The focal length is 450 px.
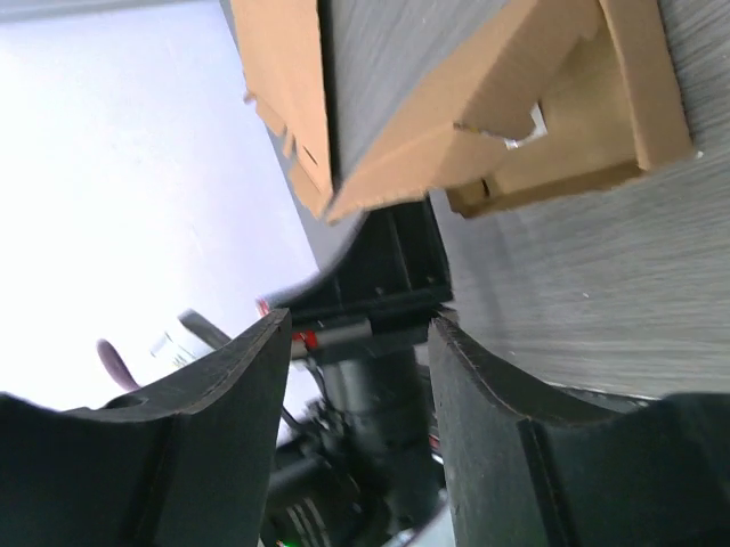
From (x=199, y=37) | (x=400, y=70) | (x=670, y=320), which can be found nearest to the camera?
(x=670, y=320)

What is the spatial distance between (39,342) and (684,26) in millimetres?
824

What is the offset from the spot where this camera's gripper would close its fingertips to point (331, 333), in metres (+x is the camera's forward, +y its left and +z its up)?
(0.068, 0.014, -0.011)

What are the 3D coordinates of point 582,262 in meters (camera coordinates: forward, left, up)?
(0.230, -0.111, 0.005)

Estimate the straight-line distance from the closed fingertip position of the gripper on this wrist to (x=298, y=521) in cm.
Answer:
11.3

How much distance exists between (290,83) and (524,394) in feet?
1.699

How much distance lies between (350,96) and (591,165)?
10.12 inches

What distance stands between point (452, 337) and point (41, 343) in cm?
76.6

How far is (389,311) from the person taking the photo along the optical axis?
8.93 inches

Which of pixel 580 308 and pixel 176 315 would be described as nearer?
pixel 580 308

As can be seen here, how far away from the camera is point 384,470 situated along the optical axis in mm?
232

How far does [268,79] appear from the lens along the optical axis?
591 millimetres

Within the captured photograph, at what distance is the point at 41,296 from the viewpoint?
26.86 inches

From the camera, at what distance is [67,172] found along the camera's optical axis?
0.714 meters

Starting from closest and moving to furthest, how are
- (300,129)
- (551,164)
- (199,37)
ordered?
1. (551,164)
2. (300,129)
3. (199,37)

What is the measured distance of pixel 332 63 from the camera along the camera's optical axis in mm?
416

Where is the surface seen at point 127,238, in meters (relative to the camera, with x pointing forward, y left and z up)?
(0.729, 0.394, 0.056)

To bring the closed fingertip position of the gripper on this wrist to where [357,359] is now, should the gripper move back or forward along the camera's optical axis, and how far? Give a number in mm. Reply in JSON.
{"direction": "forward", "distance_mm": 73}

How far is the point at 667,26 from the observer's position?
159 mm

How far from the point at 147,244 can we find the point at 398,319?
2.100 ft

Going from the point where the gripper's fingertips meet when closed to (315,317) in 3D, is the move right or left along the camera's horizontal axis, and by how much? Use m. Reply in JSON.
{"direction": "left", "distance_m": 0.022}

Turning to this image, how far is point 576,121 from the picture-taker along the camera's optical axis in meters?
0.205

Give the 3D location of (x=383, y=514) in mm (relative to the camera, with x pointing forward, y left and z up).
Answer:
(233, -9, -127)

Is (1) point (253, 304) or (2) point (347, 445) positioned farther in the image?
(1) point (253, 304)

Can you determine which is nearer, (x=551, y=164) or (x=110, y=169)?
(x=551, y=164)

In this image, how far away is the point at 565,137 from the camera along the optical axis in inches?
8.37

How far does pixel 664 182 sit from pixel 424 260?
11.1 centimetres
